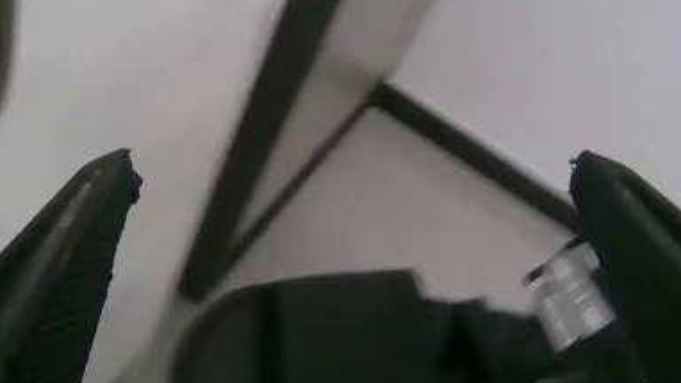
Of the two, point (x=619, y=38) and point (x=393, y=93), the farther is point (x=393, y=93).
Relative to the camera, point (x=419, y=111) sits at a depth of 1.17 meters.
The distance between the lens and point (x=653, y=166) is 1.10 meters.
The camera sees point (x=656, y=171) at a depth of 1.10 meters.
Measured from the camera, point (x=528, y=187) is 1.16 meters away.
